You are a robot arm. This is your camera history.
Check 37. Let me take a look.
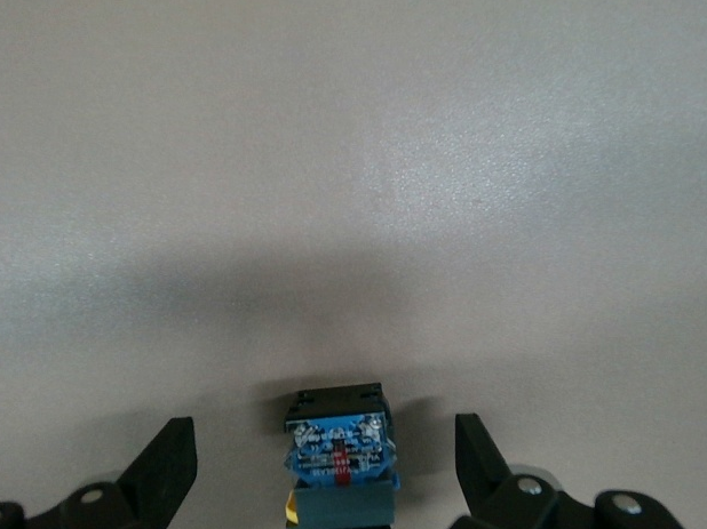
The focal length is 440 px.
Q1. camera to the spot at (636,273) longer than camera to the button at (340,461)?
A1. Yes

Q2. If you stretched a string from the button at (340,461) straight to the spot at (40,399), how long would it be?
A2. Approx. 12.2 cm

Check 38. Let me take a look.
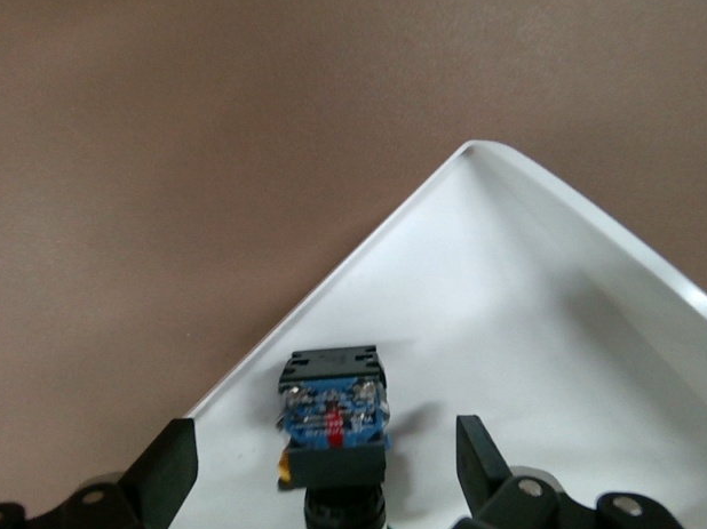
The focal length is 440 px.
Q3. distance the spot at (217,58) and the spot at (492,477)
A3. Approx. 22.2 cm

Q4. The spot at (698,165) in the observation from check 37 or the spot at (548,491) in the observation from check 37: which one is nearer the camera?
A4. The spot at (548,491) in the observation from check 37

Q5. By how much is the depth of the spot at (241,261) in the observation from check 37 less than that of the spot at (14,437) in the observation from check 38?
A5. 10.2 cm

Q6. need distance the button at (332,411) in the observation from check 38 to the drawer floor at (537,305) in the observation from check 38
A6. Approx. 11.9 cm

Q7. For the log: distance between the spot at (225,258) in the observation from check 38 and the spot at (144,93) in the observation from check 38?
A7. Approx. 9.6 cm

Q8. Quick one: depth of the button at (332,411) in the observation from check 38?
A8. Approx. 18.3 cm

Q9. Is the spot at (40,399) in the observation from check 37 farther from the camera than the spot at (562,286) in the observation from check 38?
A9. No

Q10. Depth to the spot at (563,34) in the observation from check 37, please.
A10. Approx. 15.3 cm

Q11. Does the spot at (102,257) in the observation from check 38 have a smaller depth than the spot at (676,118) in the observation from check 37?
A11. No

